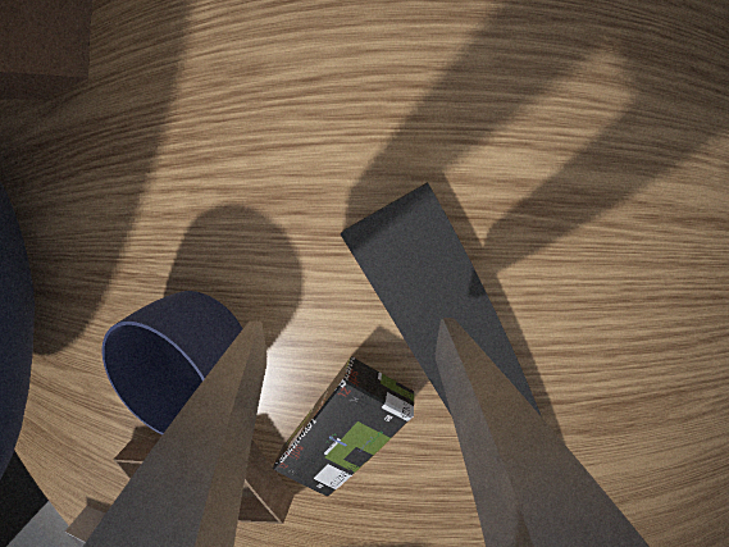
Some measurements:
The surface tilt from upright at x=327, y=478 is 90 deg.
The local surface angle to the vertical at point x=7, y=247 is 43 deg.
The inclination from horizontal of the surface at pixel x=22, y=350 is 51 deg.
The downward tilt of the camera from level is 69 deg.
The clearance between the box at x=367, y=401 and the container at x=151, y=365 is 29 mm.
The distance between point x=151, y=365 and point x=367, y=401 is 94 mm.
